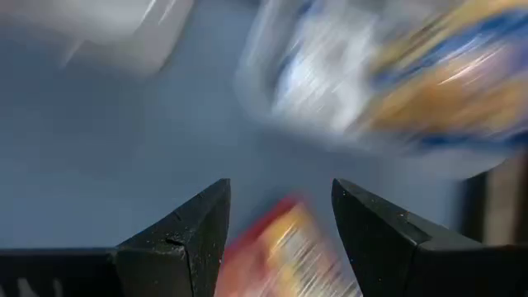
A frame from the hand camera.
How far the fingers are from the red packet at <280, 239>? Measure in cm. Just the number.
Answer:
12.6
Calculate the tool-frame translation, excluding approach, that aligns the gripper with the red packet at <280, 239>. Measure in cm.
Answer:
0.3 right; 9.3 down
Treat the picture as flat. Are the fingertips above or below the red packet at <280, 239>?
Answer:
above
